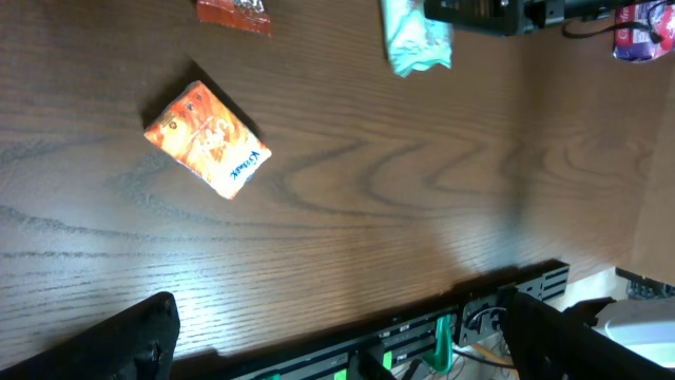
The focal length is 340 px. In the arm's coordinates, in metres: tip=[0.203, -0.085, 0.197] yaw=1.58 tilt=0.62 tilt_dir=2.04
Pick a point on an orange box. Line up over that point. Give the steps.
Orange box: pixel (197, 131)
Spot straight below the gripper: (193, 188)
Error right in the picture ≈ -0.001 m
Error up in the picture ≈ 0.046 m
Picture right, in the arm's axes = (cos(yaw), sin(yaw)) = (cos(1.58), sin(1.58)) = (-0.009, 1.000)
Picture up, in the arm's axes = (-sin(yaw), cos(yaw)) = (-1.000, -0.009)
Move = error right · picture right + error up · picture up = -0.001 · (-0.009, 1.000) + 0.046 · (-1.000, -0.009) = (-0.046, -0.001) m
New position = tip + move = (0.203, -0.085) + (-0.046, -0.001) = (0.157, -0.086) m
Distance to move = √((-0.046)² + (-0.001)²) = 0.046 m
Lined up before moving (within 0.02 m)? 0.046 ≥ 0.02, so no
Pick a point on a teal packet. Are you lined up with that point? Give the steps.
Teal packet: pixel (418, 37)
Spot straight below the gripper: (193, 188)
Error right in the picture ≈ 0.213 m
Error up in the picture ≈ 0.136 m
Picture right, in the arm's axes = (cos(yaw), sin(yaw)) = (cos(1.58), sin(1.58)) = (-0.009, 1.000)
Picture up, in the arm's axes = (-sin(yaw), cos(yaw)) = (-1.000, -0.009)
Move = error right · picture right + error up · picture up = 0.213 · (-0.009, 1.000) + 0.136 · (-1.000, -0.009) = (-0.138, 0.212) m
New position = tip + move = (0.203, -0.085) + (-0.138, 0.212) = (0.065, 0.127) m
Distance to move = √((-0.138)² + 0.212²) = 0.253 m
Lined up (within 0.02 m)? 0.253 ≥ 0.02, so no
